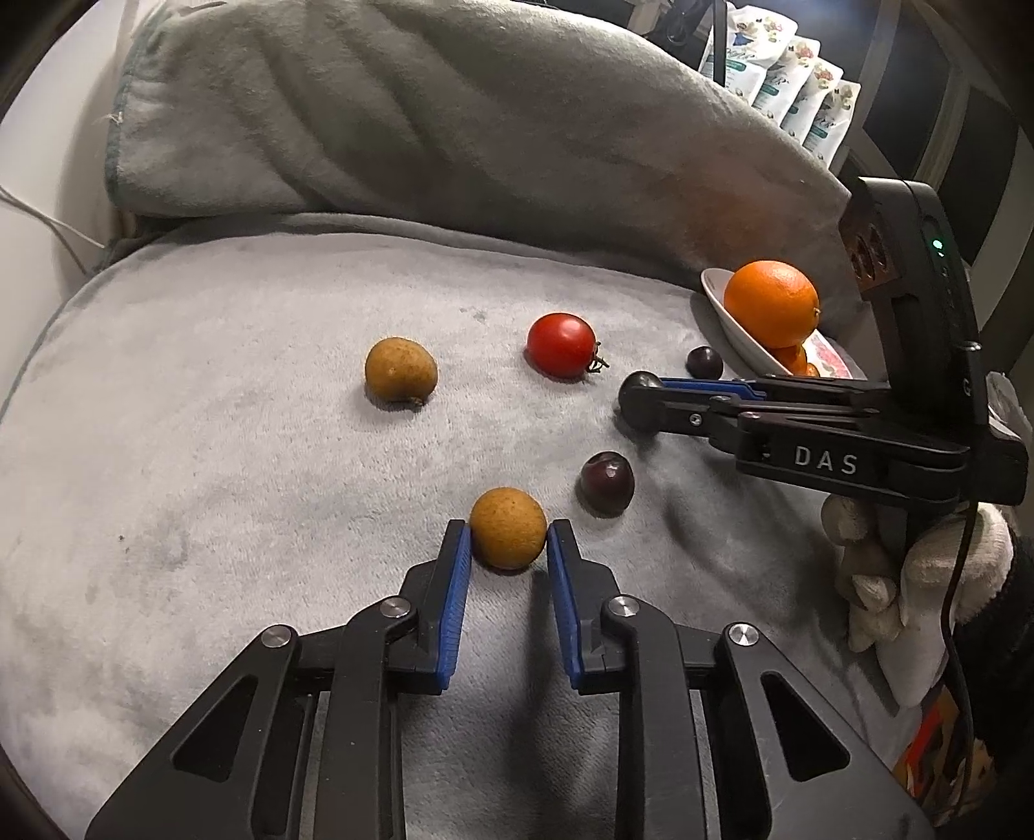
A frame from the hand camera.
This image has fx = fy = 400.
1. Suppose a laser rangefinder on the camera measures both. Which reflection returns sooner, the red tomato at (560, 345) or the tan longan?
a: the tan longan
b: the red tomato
a
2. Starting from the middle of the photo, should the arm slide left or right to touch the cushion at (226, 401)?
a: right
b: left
b
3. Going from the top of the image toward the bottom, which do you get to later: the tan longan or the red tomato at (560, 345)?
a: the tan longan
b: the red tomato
a
